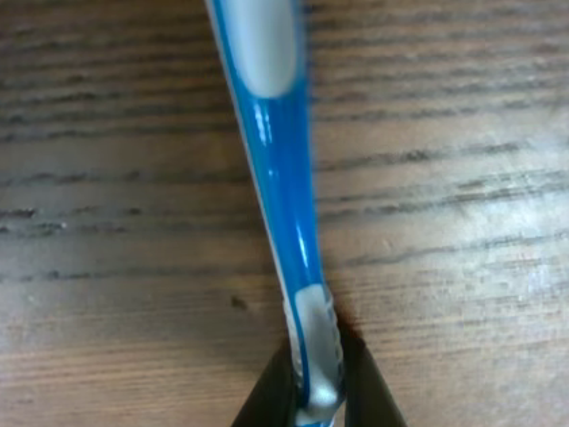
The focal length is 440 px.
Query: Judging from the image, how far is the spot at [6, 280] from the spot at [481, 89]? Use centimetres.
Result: 9 cm.
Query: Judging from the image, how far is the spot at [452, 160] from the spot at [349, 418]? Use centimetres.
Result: 4 cm.
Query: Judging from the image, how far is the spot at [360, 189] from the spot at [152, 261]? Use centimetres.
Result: 4 cm.
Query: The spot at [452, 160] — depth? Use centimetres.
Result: 7 cm.
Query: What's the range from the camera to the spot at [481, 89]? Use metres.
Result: 0.06 m.
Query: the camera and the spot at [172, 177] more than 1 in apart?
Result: Yes.
